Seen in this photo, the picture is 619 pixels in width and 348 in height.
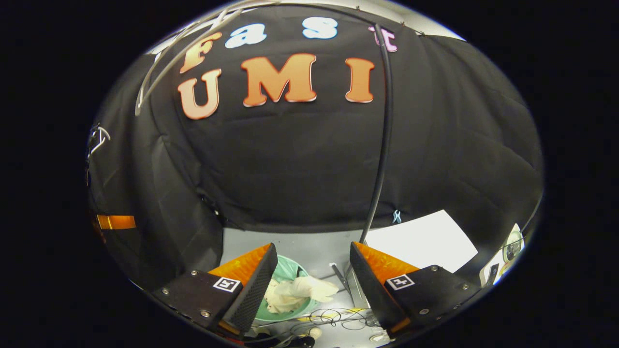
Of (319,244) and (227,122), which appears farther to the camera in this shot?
(319,244)

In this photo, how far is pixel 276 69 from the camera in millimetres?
571

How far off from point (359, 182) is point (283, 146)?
0.546 metres

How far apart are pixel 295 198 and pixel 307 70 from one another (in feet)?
2.865

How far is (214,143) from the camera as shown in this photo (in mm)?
765

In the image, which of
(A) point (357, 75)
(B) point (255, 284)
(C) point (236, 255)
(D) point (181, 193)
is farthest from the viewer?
(C) point (236, 255)

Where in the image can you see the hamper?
(285,269)

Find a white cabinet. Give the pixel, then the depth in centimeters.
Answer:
(421, 244), 52.7 centimeters

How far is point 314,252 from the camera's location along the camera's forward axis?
3.587 feet

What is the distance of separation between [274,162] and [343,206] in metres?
0.597

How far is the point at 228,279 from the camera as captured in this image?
0.067 m

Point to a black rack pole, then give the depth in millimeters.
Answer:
[386,135], 260 millimeters

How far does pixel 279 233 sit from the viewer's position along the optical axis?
1198 millimetres

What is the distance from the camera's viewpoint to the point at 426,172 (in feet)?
3.261

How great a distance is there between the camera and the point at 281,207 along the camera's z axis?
3.508 feet

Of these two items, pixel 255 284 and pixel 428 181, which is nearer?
pixel 255 284

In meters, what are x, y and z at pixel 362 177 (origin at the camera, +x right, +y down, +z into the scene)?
(0.334, -0.003, 0.956)

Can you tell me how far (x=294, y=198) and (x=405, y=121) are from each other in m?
0.930

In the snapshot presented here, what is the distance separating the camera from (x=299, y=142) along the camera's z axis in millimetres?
804

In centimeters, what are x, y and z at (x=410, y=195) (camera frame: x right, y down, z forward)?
(84.5, 16.8, 110.9)
